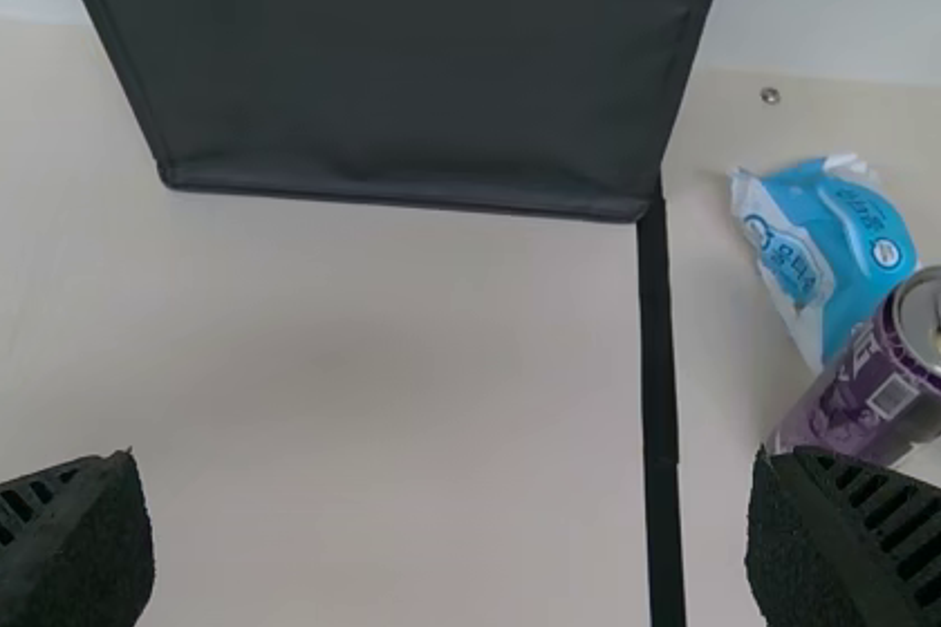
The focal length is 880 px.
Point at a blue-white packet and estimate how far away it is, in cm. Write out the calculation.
Location: (832, 240)
Opposite edges: (761, 278), (896, 211)
Size in pixels = √((896 - 761)² + (278 - 211)²) = 151 px
True size ≈ 8.1 cm
Distance from the camera = focal length · true size / size in pixels = 880 · 8.1 / 151 = 47.2 cm
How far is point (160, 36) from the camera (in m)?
0.424
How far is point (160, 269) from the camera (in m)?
0.500
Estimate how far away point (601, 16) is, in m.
0.409
